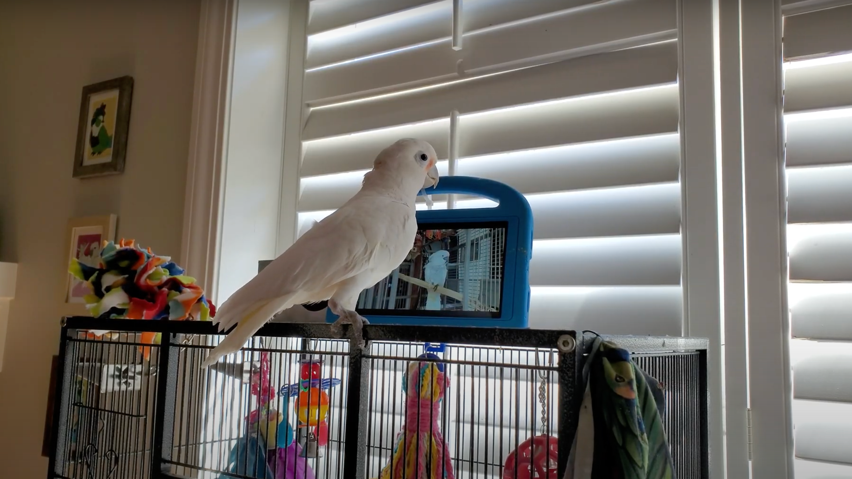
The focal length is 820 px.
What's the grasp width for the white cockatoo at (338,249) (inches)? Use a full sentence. From the image, the width of the white cockatoo at (338,249) is estimated at 3.3 in.
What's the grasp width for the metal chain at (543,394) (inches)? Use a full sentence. From the image, the width of the metal chain at (543,394) is estimated at 0.3 in.
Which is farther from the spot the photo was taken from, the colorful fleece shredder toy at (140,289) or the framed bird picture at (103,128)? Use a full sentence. Looking at the colorful fleece shredder toy at (140,289) and the framed bird picture at (103,128), the one further back is the framed bird picture.
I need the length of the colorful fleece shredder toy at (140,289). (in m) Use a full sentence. Tip to tip, the colorful fleece shredder toy at (140,289) measures about 0.198 m.
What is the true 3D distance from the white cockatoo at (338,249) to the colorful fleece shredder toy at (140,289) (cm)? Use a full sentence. From the white cockatoo at (338,249) to the colorful fleece shredder toy at (140,289) it is 36.3 cm.
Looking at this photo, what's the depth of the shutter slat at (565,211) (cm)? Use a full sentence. The estimated depth of the shutter slat at (565,211) from the camera is 114.6 cm.
